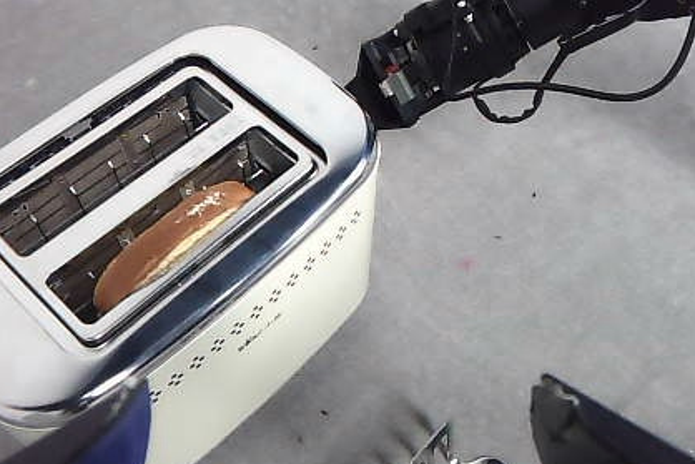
**Along the line the hand is pointing, how far ahead of the fingertips does the bread at pixel 203,212 lie? Use inches.**
10.1 inches or so.

**If you want to line up with the bread at pixel 203,212, is it a left or a right move?**
Left for the bread at pixel 203,212.

